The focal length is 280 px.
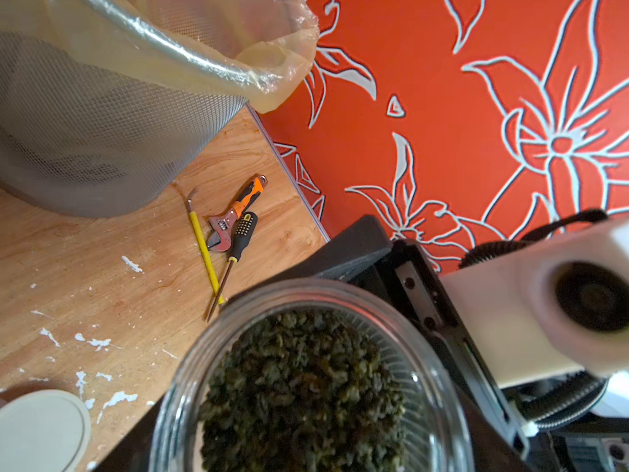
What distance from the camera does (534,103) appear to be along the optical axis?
0.477 m

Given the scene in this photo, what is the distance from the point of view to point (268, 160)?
630 mm

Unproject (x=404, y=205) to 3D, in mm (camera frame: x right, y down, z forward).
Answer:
(205, -66, 649)

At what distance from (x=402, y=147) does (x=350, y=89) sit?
16.3 cm

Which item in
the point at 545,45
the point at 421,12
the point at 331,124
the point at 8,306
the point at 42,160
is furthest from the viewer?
the point at 331,124

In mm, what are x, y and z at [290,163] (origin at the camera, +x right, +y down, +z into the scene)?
(-63, -180, 754)

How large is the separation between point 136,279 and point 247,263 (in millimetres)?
174

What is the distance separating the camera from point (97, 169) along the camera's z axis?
311mm

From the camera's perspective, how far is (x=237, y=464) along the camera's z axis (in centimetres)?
6.2

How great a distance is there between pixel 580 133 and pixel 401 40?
33.3cm

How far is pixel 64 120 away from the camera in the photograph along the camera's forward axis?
233 mm

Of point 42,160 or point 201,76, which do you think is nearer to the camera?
point 201,76

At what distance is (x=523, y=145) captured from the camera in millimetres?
505

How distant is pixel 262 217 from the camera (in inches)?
21.83

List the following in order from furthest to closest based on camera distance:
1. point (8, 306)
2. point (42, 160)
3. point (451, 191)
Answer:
point (451, 191) > point (42, 160) > point (8, 306)

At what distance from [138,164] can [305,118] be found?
0.466 m

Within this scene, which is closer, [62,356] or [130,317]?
[62,356]

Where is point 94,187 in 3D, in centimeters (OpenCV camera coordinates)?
(-26.8, -5.6, 33.9)

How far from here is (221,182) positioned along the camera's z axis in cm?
51.1

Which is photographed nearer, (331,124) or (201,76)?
(201,76)

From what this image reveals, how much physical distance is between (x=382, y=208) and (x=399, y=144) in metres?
0.142

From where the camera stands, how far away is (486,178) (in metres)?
0.551

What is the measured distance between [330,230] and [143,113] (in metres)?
0.585
